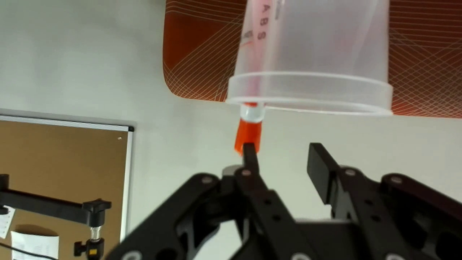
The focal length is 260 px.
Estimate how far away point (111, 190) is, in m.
1.093
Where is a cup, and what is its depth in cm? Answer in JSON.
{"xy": [324, 53], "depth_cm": 11.2}
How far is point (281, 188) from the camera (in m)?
1.035
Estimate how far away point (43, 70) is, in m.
1.092
